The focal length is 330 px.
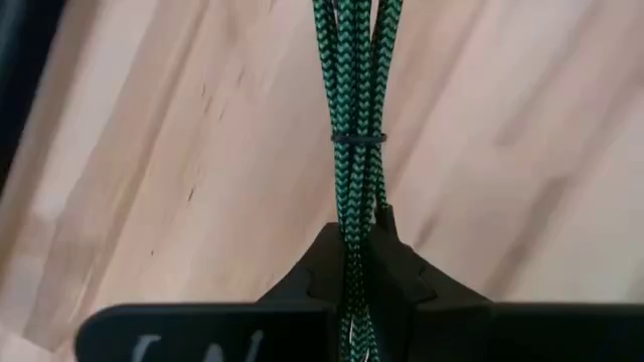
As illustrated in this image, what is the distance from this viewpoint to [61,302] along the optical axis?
0.169 metres

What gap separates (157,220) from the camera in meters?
0.160

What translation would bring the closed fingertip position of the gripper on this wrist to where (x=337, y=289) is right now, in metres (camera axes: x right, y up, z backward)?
(-0.008, -0.002, 0.046)

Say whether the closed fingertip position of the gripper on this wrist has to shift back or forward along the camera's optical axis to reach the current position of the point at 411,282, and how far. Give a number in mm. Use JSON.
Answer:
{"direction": "back", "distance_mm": 43}

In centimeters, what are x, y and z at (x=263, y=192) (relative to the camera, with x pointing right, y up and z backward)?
(-2.9, -0.4, -15.3)

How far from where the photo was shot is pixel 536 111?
0.138 metres

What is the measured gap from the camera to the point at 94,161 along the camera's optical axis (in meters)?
0.161

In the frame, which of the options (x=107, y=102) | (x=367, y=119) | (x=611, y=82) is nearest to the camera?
(x=367, y=119)

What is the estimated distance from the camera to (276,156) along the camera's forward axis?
15.1 centimetres

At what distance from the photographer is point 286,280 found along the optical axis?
68mm

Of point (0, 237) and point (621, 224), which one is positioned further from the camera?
point (0, 237)

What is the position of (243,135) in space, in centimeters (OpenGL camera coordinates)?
(-3.8, 2.3, -15.2)

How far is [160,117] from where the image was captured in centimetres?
15.6

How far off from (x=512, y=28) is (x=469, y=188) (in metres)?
0.070

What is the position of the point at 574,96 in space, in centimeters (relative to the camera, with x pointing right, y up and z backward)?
(10.5, 3.7, -13.6)

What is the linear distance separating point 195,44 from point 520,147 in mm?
153

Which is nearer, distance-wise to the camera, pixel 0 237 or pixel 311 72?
pixel 311 72

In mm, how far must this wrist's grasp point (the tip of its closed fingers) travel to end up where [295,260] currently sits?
54

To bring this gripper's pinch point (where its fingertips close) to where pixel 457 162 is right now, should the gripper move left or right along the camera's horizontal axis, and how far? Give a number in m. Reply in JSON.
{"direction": "right", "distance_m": 0.048}

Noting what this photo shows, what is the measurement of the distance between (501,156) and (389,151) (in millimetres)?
48

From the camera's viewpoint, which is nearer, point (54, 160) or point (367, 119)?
point (367, 119)

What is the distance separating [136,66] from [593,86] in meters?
0.204

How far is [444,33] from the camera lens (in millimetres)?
140

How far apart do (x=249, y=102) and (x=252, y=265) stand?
7.8cm

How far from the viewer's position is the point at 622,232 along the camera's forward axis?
0.138 meters

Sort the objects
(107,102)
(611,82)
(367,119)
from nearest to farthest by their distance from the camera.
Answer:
1. (367,119)
2. (611,82)
3. (107,102)

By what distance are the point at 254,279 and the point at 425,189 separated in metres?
0.091
